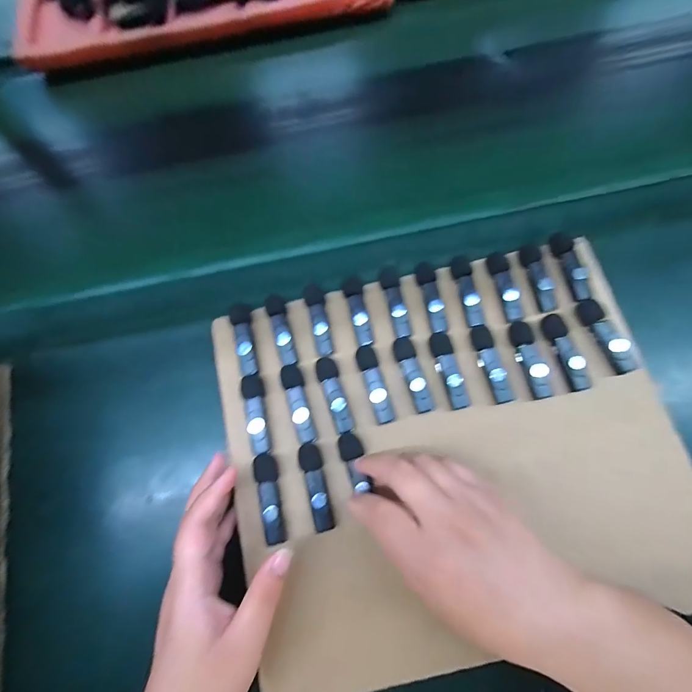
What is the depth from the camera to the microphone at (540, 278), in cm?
31.4
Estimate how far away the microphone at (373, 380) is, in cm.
29.6
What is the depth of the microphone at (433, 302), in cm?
31.3
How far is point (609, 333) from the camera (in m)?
0.288
